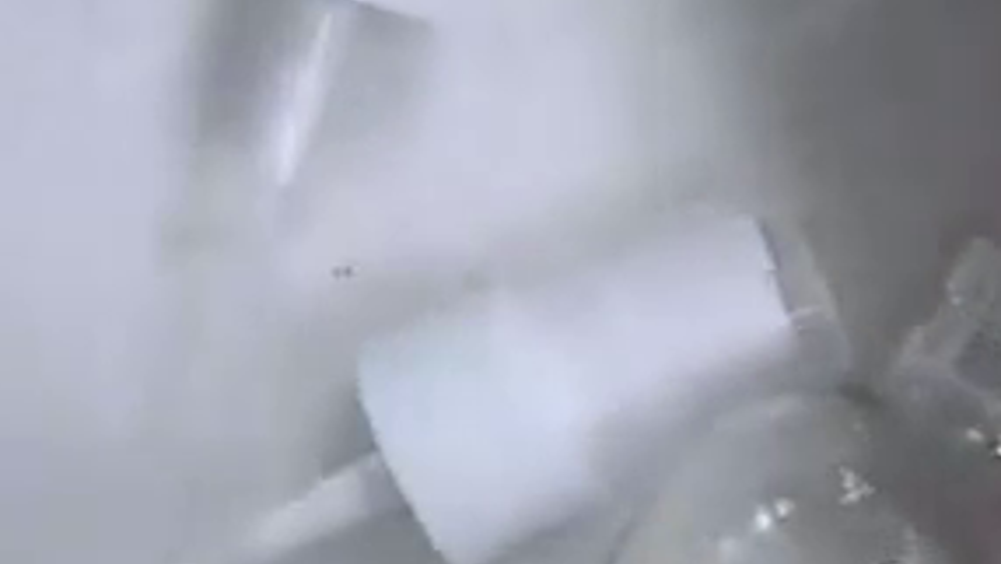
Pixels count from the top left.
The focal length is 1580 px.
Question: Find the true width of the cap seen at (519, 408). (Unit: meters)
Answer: 0.021m

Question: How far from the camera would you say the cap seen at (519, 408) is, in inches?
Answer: 6.5in

